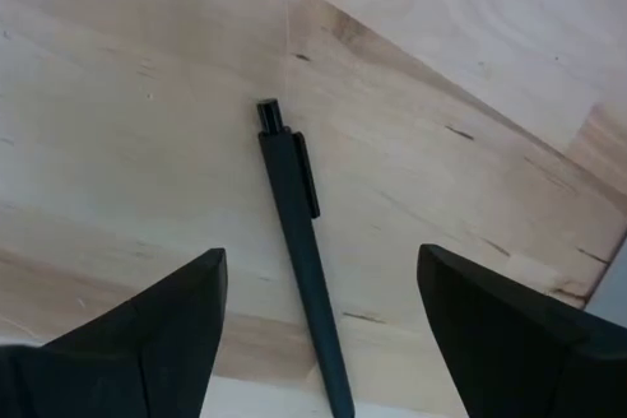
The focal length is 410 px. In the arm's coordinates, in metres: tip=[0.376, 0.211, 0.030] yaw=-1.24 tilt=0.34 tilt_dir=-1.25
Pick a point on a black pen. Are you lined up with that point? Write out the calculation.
Black pen: at (283, 145)
Spot straight below the gripper: (287, 224)
Gap right in the picture ~ 0.000 m
Gap up in the picture ~ 0.027 m
Picture right, in the arm's axes = (cos(yaw), sin(yaw)) = (cos(-1.24), sin(-1.24)) = (0.325, -0.946)
Picture up, in the arm's axes = (-sin(yaw), cos(yaw)) = (0.946, 0.325)
Move = gap right * picture right + gap up * picture up = 0.000 * (0.325, -0.946) + 0.027 * (0.946, 0.325) = (0.026, 0.009) m
Goal = tip + move = (0.376, 0.211) + (0.026, 0.009) = (0.402, 0.220) m
Length of the move = sqrt(0.026**2 + 0.009**2) = 0.028 m
Lined up (within 0.02 m)? 0.028 >= 0.02, so no
